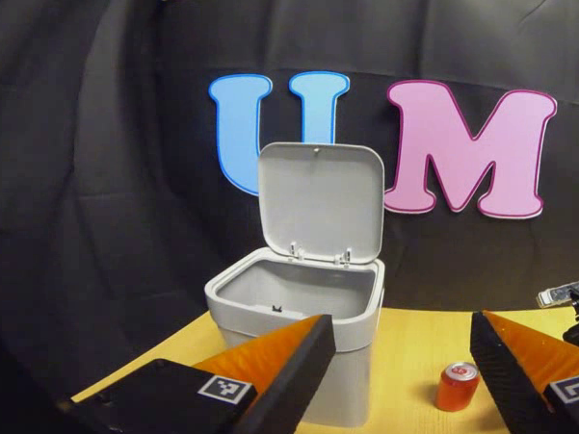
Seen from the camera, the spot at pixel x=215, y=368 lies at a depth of 0.108 meters.
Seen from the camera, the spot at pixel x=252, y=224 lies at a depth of 0.795 meters.
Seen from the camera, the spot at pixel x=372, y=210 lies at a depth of 0.430 meters.
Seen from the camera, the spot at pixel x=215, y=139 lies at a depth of 0.726 meters.
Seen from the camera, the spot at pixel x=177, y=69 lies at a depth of 0.698 meters.
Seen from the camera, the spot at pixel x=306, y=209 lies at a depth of 0.471 meters.
